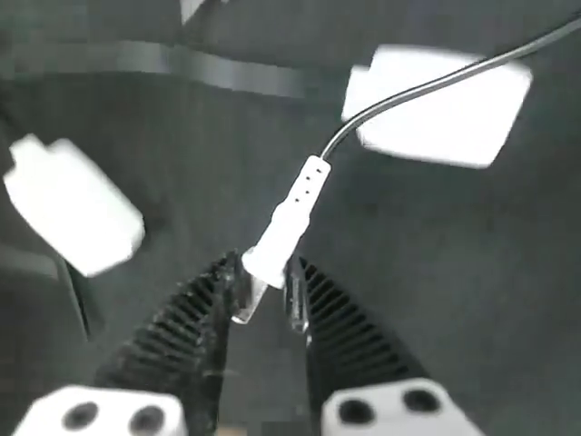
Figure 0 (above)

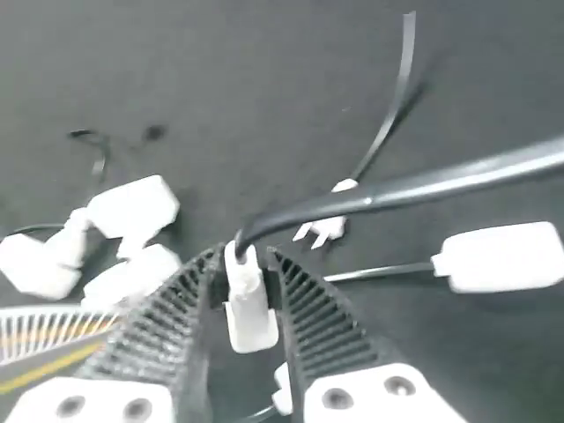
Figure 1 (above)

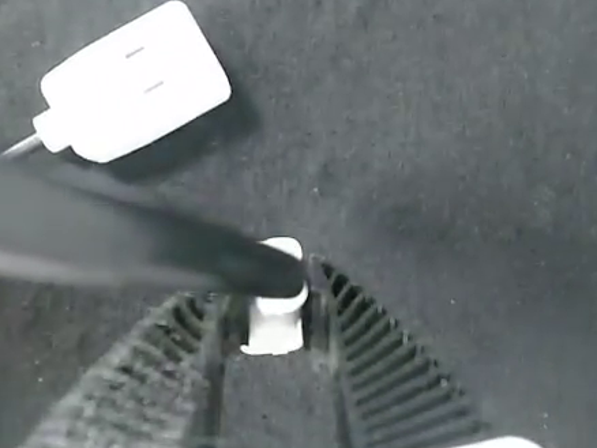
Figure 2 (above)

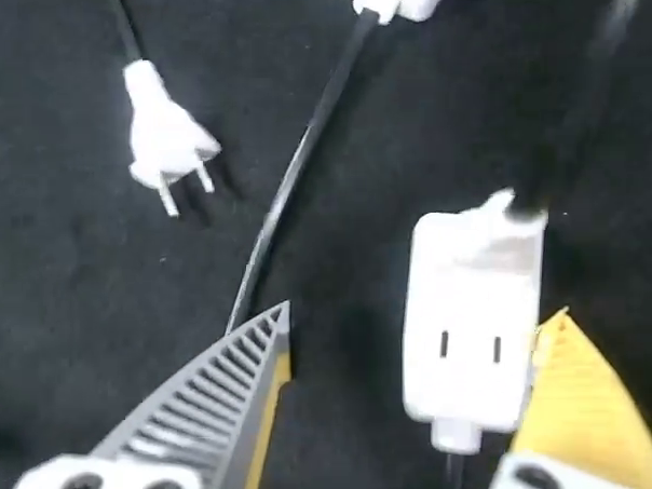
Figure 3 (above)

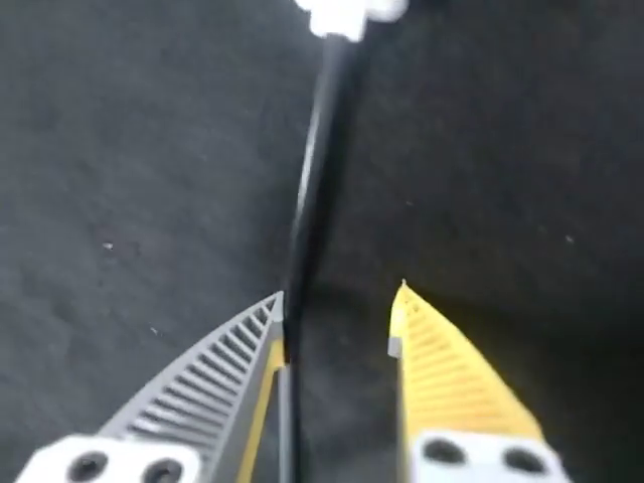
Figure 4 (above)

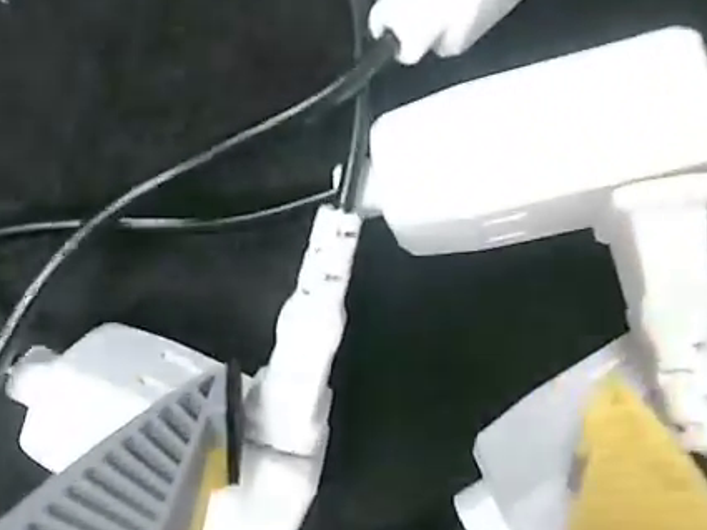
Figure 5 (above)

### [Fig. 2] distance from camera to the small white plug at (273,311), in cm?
12.2 cm

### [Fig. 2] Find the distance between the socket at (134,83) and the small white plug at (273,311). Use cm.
8.7 cm

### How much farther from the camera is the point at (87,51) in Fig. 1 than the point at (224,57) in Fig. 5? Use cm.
26.6 cm

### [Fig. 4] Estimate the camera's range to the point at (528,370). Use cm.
12.6 cm

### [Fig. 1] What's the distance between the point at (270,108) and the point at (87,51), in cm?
22.1 cm

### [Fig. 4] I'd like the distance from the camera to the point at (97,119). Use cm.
13.3 cm

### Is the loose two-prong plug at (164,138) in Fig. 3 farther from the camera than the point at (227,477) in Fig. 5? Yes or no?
yes

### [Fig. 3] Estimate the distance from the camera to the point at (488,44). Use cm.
14.6 cm

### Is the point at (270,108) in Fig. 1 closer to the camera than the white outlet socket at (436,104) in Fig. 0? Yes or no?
no

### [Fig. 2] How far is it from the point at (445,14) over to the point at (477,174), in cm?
5.4 cm

